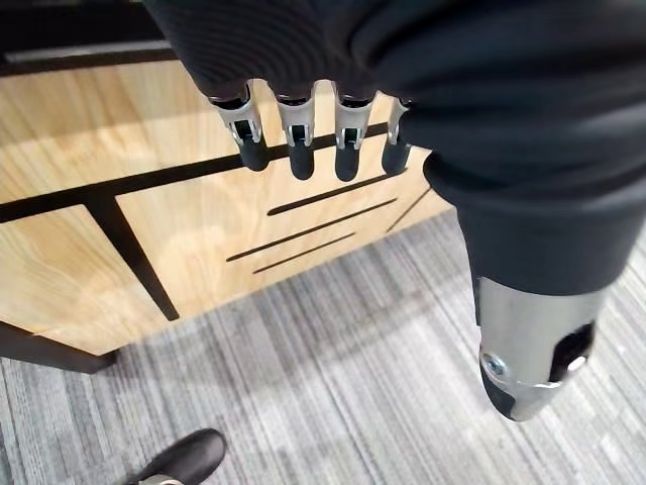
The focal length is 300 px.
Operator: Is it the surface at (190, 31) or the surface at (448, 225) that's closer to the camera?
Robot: The surface at (190, 31).
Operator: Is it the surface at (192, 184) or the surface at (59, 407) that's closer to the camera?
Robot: The surface at (192, 184).
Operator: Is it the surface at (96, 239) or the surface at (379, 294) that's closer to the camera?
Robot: The surface at (96, 239).
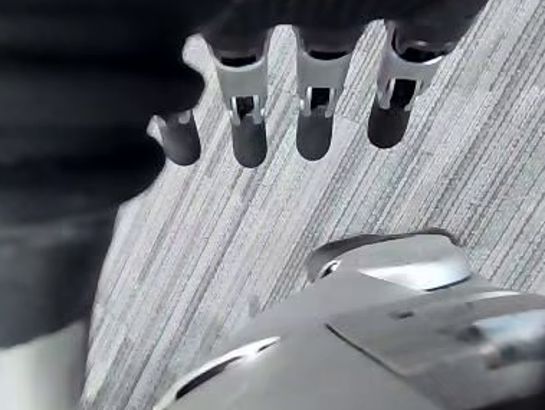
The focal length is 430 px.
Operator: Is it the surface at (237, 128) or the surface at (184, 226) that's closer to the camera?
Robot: The surface at (237, 128).
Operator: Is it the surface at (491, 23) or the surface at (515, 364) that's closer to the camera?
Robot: The surface at (515, 364).
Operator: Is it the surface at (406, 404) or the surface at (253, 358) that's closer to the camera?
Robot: The surface at (406, 404).
